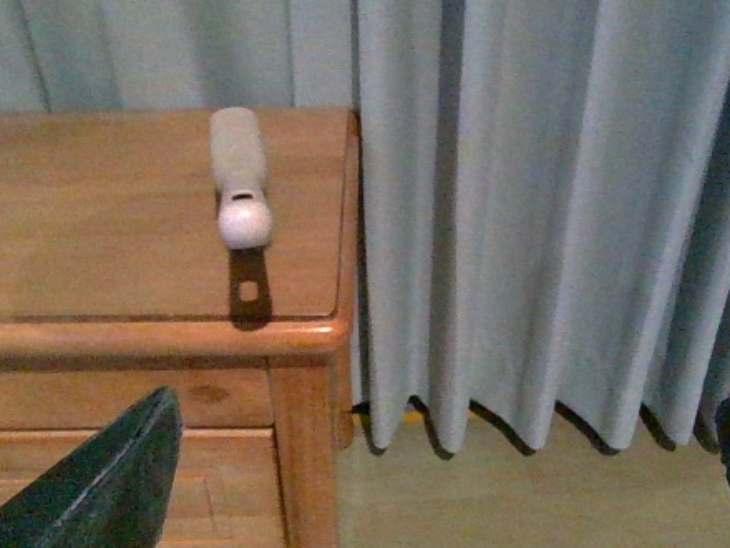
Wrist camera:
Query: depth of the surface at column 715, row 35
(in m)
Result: Around 0.635 meters
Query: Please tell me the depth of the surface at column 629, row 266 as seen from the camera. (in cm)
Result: Around 84.4 centimeters
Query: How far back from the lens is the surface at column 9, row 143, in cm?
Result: Around 63.8 centimeters
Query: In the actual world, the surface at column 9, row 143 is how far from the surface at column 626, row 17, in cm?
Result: Around 61.4 centimeters
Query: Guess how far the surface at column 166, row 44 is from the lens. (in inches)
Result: Around 27.1 inches
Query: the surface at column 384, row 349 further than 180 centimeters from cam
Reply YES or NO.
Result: NO
